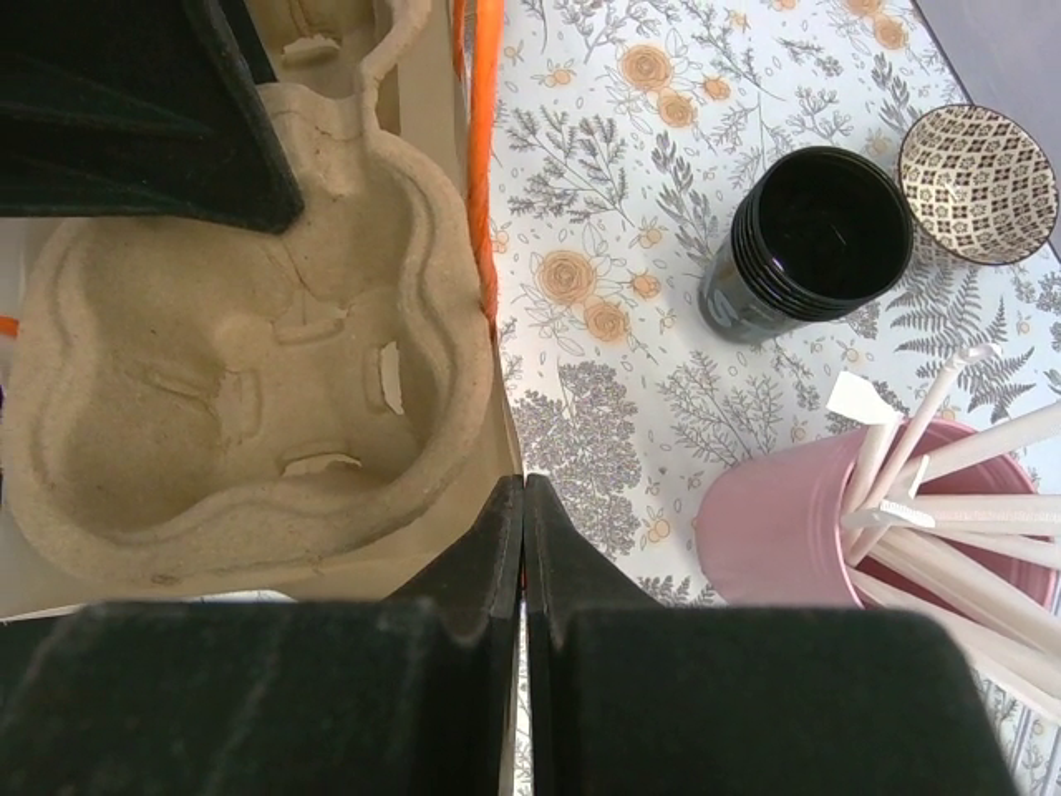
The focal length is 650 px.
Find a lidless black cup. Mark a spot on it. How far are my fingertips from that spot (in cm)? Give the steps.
Where the fingertips would meet: at (525, 489), depth ≈ 14.9 cm
Lidless black cup: at (819, 241), depth ≈ 39.8 cm
Forward = object depth - fingertip depth = 39.8 - 14.9 = 24.9 cm
Right of the fingertips ≈ 17.9 cm
Down from the fingertips ≈ -12.0 cm
Total distance = √(forward² + right² + down²) = √(24.9² + 17.9² + (-12.0)²) = 32.9 cm
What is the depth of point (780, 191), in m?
0.367
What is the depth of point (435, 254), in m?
0.141
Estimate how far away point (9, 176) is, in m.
0.116
